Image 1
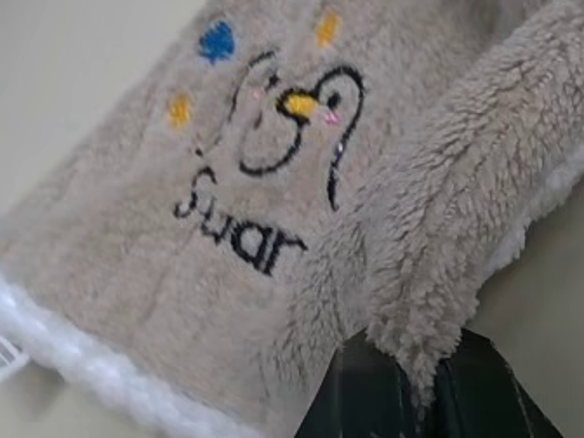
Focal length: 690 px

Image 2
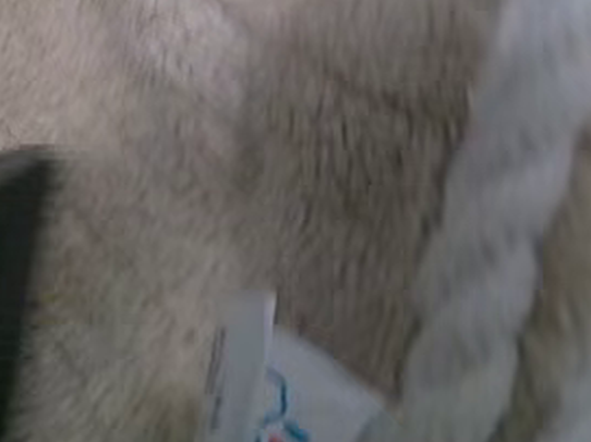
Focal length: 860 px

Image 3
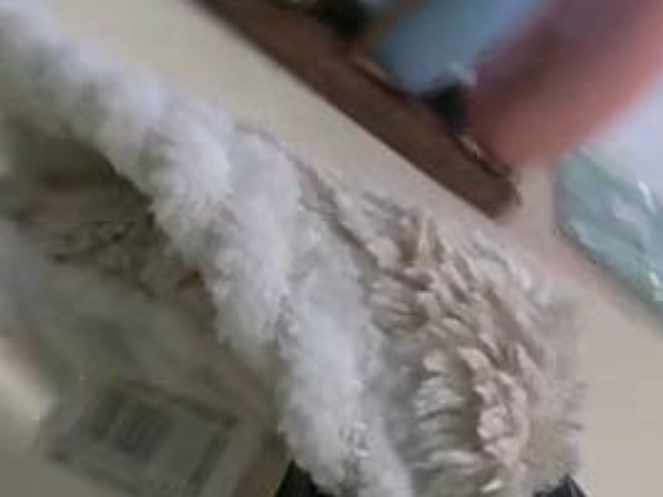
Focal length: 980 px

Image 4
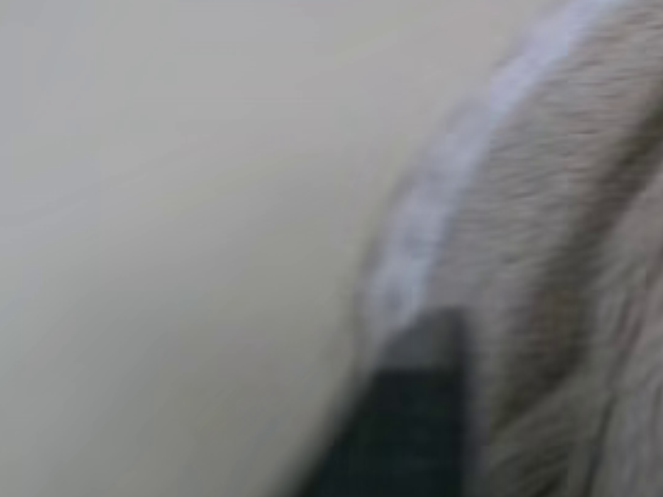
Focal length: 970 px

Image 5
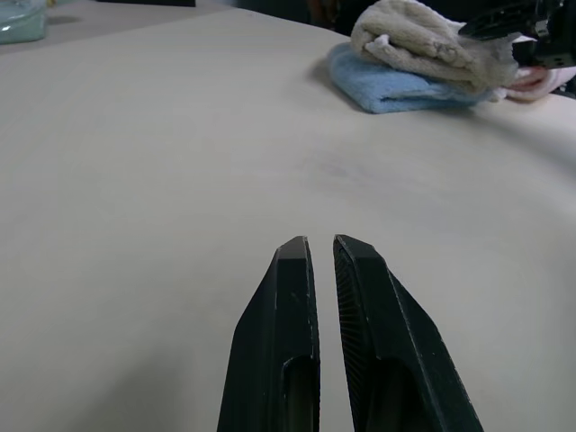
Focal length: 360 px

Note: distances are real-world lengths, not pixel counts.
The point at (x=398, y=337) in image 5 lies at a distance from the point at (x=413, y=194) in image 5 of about 7.9 inches.
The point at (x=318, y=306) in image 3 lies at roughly 2.9 inches from the camera.
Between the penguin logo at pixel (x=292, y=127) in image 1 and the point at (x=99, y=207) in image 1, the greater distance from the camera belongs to the point at (x=99, y=207) in image 1.
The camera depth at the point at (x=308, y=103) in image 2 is 3.8 inches.
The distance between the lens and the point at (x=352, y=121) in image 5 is 13.2 inches.
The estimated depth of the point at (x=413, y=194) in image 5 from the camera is 9.8 inches.
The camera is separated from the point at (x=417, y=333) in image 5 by 2.5 inches.
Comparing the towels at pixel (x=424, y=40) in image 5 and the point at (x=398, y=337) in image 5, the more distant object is the towels at pixel (x=424, y=40) in image 5.
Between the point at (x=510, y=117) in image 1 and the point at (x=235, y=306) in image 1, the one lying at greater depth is the point at (x=235, y=306) in image 1.
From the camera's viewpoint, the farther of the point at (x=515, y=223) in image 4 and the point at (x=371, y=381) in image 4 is the point at (x=515, y=223) in image 4.
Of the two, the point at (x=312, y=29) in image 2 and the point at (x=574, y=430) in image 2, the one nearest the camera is the point at (x=574, y=430) in image 2.
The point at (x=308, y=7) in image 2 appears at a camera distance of 3.9 inches.
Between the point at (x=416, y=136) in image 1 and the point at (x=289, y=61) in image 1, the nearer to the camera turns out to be the point at (x=416, y=136) in image 1.
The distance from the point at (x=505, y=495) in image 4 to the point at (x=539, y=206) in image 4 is 1.3 inches.
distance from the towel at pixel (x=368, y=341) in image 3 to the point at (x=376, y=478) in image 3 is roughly 0.4 inches
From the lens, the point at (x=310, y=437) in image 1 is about 2.6 inches away.
